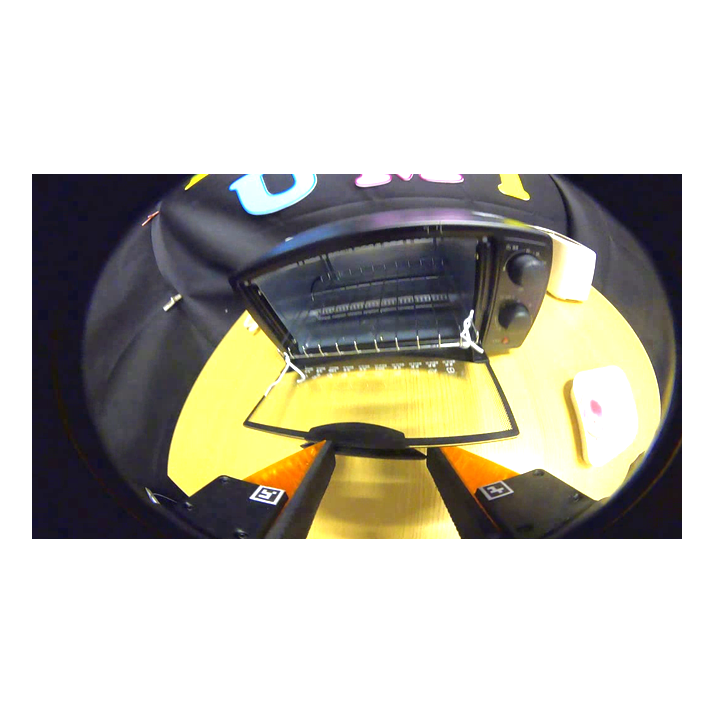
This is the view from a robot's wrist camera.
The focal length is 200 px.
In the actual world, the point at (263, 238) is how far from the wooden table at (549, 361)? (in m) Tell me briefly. Estimated: 0.880 m.
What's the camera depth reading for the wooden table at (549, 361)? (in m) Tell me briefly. It's roughly 0.186 m from the lens.
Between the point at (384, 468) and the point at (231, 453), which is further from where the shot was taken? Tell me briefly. Probably the point at (231, 453).
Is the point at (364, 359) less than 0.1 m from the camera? No
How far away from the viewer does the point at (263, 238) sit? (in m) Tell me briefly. 0.559 m from the camera.
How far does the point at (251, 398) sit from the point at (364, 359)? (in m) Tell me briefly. Close to 0.205 m.
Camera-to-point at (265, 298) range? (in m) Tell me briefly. It's 0.216 m away.
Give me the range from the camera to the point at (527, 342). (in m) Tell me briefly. Looks like 0.221 m.
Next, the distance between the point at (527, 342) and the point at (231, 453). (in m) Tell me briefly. Looks like 0.489 m.
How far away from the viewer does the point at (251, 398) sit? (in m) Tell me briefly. Depth: 0.303 m.
